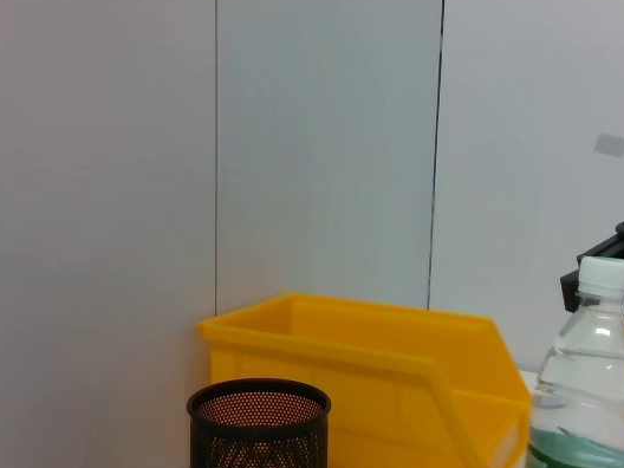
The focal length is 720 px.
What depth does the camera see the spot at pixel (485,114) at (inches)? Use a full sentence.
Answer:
The spot at pixel (485,114) appears at a camera distance of 33.6 inches.
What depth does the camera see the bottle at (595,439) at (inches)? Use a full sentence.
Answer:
The bottle at (595,439) appears at a camera distance of 13.4 inches.
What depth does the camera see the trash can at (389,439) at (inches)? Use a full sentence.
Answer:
The trash can at (389,439) appears at a camera distance of 18.5 inches.
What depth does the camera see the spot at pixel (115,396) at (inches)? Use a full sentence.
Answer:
The spot at pixel (115,396) appears at a camera distance of 18.9 inches.
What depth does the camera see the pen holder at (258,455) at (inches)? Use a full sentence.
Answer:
The pen holder at (258,455) appears at a camera distance of 14.9 inches.
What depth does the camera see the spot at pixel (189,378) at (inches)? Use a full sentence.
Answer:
The spot at pixel (189,378) appears at a camera distance of 21.4 inches.
